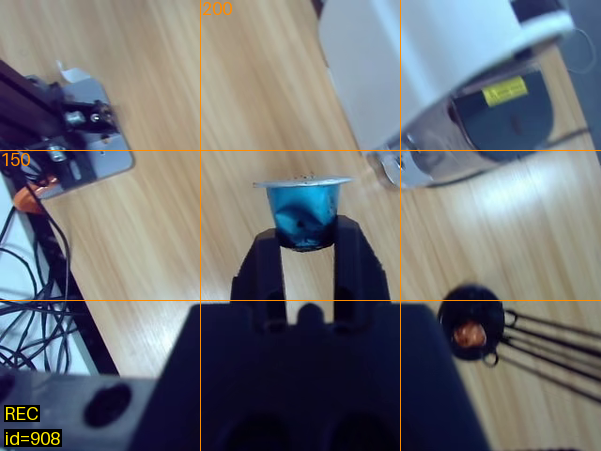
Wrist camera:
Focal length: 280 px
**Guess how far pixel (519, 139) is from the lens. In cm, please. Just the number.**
23.3

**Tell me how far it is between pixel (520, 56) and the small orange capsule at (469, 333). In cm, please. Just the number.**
31.1

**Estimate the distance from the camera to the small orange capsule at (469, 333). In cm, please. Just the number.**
36.7

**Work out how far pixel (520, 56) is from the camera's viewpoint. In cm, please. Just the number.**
21.2

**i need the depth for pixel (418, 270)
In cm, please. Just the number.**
39.9

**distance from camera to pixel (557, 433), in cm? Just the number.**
44.8

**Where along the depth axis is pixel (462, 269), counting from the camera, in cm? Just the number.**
41.3

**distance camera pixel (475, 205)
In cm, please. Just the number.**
41.9

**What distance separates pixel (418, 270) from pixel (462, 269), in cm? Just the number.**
7.3

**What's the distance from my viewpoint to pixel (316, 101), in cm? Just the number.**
37.1

